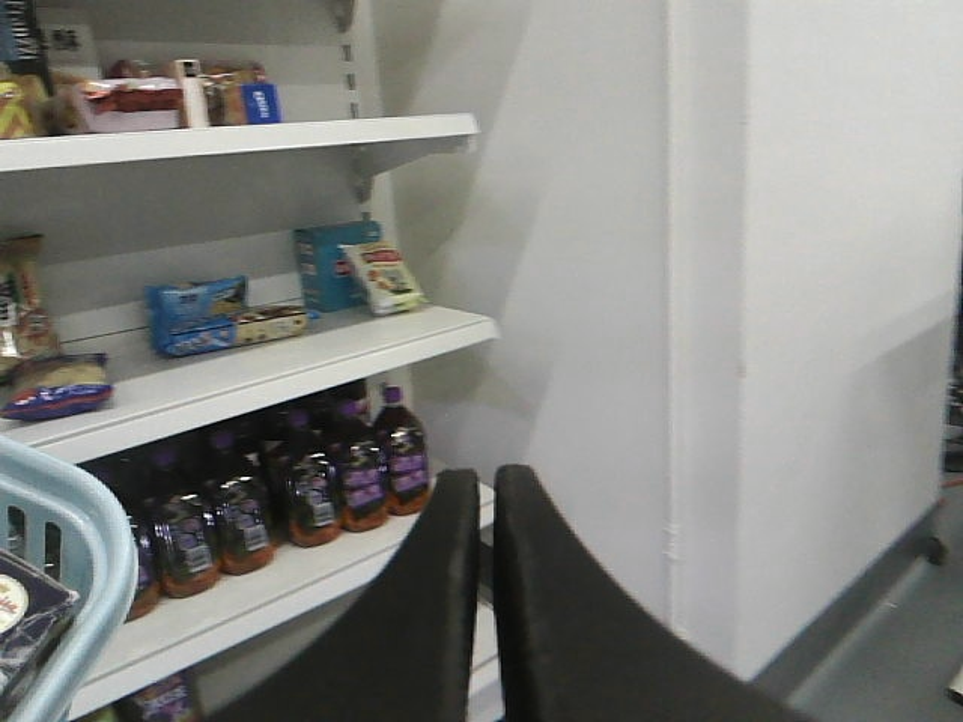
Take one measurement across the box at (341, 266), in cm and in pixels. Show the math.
Real span ≈ 14.4 cm
Edges: (336, 224), (347, 307)
Apparent span = √((347 − 336)² + (307 − 224)²) = 84 px
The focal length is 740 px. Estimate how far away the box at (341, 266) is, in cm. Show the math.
Distance from the camera = focal length × real span / apparent span = 740 × 14.4 / 84 = 126.9 cm
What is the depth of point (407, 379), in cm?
157.1
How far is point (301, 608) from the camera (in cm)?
103.0
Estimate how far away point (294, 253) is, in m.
1.288
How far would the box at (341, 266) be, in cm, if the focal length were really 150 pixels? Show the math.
Distance from the camera = focal length × real span / apparent span = 150 × 14.4 / 84 = 25.7 cm
